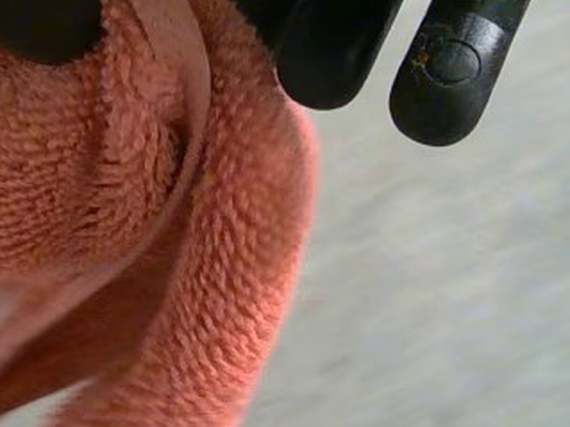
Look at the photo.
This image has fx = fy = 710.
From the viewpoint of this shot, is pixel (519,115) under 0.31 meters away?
no
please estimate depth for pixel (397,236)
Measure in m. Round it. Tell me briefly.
That's 0.61 meters.
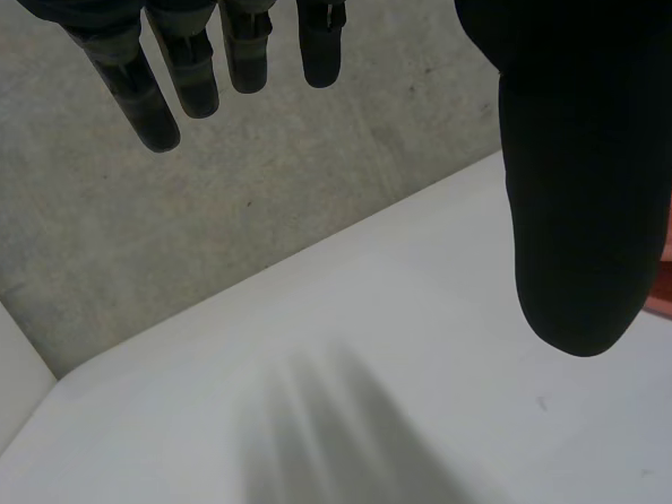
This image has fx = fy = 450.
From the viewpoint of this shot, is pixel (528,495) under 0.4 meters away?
yes
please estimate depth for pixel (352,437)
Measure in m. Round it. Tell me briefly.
That's 0.26 meters.
